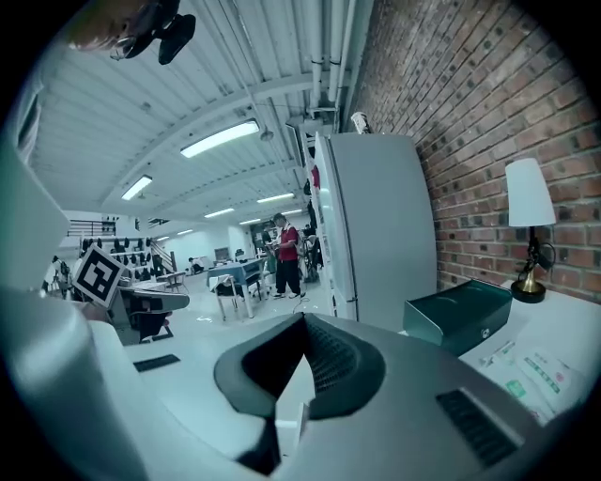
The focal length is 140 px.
[request] I'm trying to figure out if the point at (190,147) or the point at (370,124) is closer to the camera. Which?
[reply] the point at (370,124)
[request] What's the camera depth reading for the point at (267,292) (feet)?
[reply] approximately 9 feet
[request] Where along the depth axis is the point at (350,135), counting from the camera (feet)?
[reply] approximately 2 feet
[request] Please give distance of the point at (414,269) from the point at (370,124). (Unit: feet)
[reply] approximately 5 feet
[request] Depth reading at the point at (238,116) (feet)?
[reply] approximately 5 feet
